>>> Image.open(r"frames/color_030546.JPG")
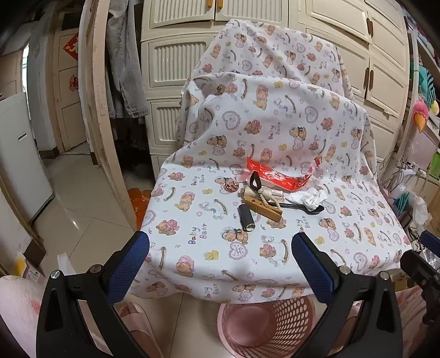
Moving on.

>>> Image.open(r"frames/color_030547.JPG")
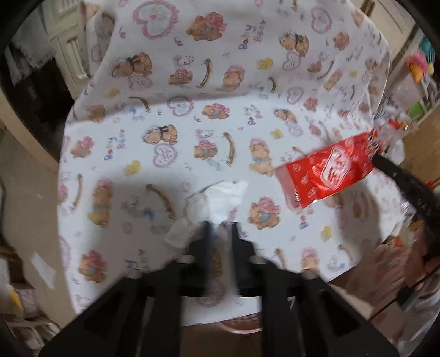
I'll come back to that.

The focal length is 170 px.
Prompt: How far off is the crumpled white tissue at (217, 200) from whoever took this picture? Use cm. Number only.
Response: 14.1

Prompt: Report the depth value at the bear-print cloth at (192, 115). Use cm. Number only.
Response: 18.3

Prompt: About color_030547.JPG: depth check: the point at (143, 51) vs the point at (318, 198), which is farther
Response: point at (318, 198)

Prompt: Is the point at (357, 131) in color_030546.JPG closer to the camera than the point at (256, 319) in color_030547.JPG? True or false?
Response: false

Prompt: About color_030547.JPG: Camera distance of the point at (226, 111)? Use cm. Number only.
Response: 19.3

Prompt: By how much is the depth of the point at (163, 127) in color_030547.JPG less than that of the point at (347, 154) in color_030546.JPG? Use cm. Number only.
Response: 15.2

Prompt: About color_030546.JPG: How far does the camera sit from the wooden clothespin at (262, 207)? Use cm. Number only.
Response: 26.0

